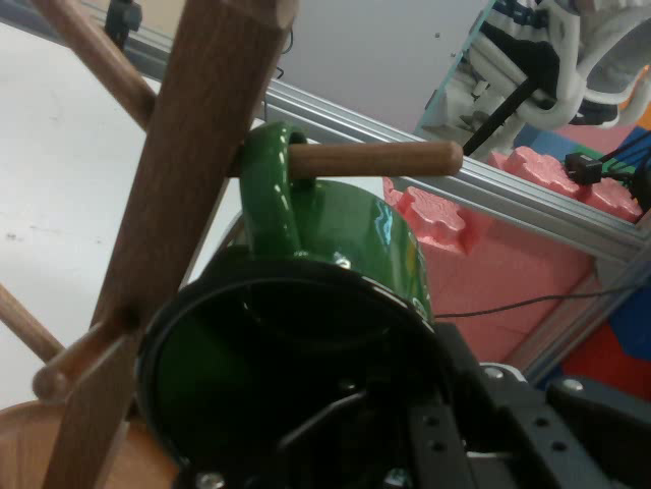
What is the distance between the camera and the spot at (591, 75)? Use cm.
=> 204.0
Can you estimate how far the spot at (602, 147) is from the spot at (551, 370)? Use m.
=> 1.344
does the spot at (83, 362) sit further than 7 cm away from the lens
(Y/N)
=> Y.
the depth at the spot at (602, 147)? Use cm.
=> 245.4
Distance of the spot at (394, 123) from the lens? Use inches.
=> 49.6
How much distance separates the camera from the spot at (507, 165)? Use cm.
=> 125.7
